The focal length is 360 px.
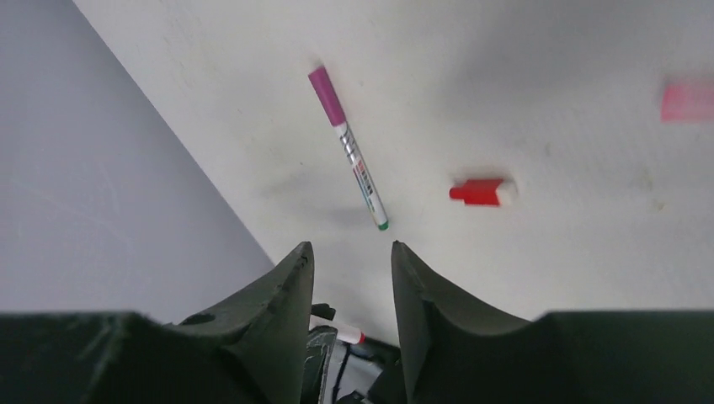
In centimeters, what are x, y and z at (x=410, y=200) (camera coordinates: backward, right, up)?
(-27.7, 4.0, 0.3)

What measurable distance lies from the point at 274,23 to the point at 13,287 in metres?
0.539

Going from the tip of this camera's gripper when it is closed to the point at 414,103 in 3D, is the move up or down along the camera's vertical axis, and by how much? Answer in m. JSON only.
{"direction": "up", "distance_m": 0.079}

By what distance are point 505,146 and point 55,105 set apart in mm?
652

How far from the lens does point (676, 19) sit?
0.123 m

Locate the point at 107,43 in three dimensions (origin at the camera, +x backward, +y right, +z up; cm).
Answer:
(-51.4, -35.7, 23.1)

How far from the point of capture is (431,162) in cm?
23.9

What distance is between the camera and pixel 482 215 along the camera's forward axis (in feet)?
0.777

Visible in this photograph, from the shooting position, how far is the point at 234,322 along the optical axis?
0.068 metres

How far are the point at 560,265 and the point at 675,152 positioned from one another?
0.094m

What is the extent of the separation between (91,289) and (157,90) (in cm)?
32.0

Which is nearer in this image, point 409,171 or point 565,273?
point 565,273

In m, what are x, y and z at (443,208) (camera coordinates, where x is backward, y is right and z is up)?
(-0.257, 0.061, -0.002)

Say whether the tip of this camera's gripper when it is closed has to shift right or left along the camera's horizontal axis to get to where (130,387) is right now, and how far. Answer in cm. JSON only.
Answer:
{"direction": "left", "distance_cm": 2.0}

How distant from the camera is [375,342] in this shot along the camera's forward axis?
1.717 feet

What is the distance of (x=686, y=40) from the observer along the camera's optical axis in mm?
125

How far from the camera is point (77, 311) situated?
536 millimetres

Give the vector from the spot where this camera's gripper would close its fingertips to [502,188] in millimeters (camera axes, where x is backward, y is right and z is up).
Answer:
(-59, 84, 28)

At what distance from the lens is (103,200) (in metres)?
0.568

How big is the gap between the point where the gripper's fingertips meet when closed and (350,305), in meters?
0.373

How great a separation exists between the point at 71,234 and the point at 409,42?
0.588 m

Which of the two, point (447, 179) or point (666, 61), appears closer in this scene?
point (666, 61)

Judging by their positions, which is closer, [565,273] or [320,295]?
[565,273]

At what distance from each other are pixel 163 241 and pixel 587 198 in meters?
0.621

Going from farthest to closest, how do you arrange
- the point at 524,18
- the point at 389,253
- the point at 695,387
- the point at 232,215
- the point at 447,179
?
the point at 232,215
the point at 389,253
the point at 447,179
the point at 524,18
the point at 695,387

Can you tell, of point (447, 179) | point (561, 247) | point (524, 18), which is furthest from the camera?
point (447, 179)

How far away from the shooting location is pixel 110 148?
1.904 ft
